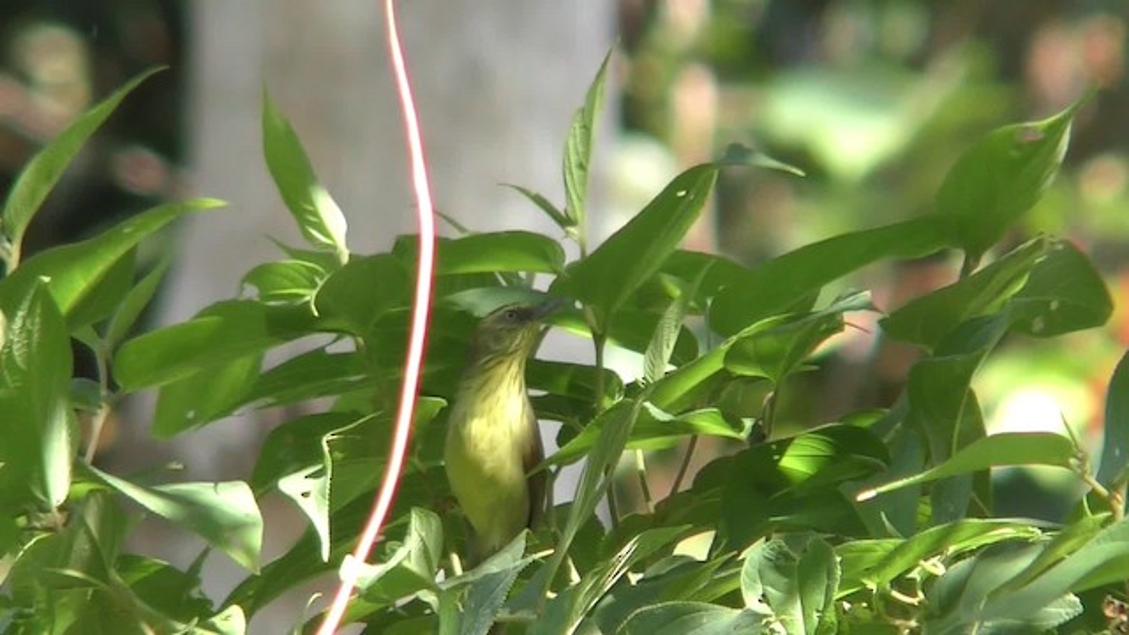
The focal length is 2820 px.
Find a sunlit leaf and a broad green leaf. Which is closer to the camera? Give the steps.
Sunlit leaf: pixel (994, 457), depth ~ 83.9 cm
Broad green leaf: pixel (817, 270), depth ~ 93.9 cm
Compare the depths: 83.9 < 93.9
Closer: sunlit leaf
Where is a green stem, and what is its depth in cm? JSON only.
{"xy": [103, 404], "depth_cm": 93.2}
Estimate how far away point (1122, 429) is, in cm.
87.8
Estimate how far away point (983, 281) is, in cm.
92.4
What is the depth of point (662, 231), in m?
0.916
